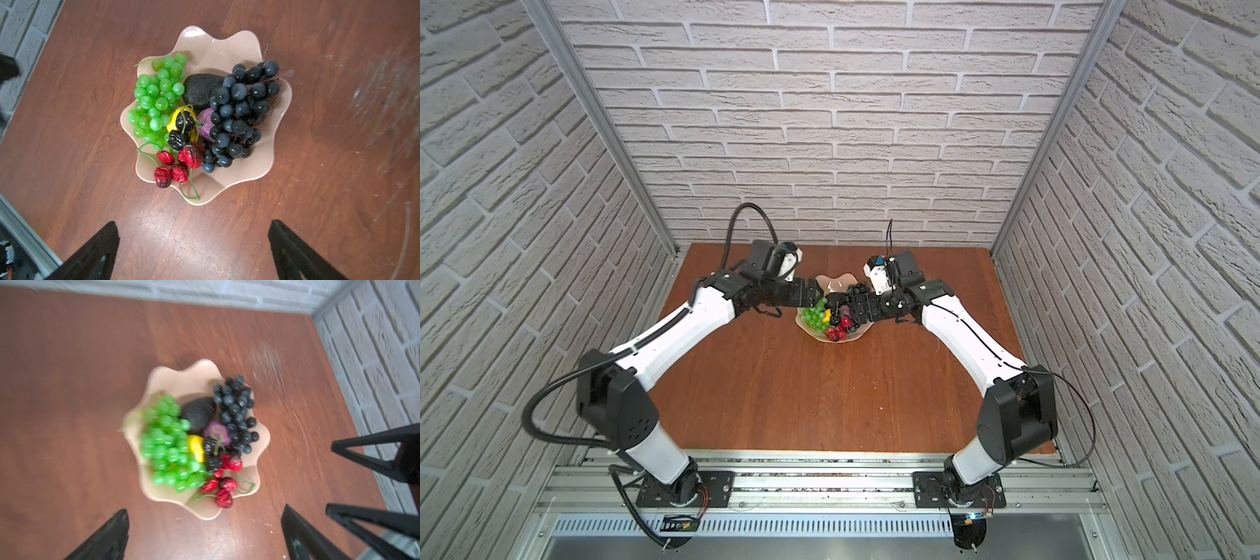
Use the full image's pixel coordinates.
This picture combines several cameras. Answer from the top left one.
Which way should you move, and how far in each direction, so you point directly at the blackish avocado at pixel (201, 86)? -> right 1.5 centimeters and up 4.3 centimeters
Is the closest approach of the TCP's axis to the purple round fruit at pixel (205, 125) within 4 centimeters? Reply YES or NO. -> YES
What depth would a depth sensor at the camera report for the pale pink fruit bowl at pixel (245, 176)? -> around 21.0 centimeters
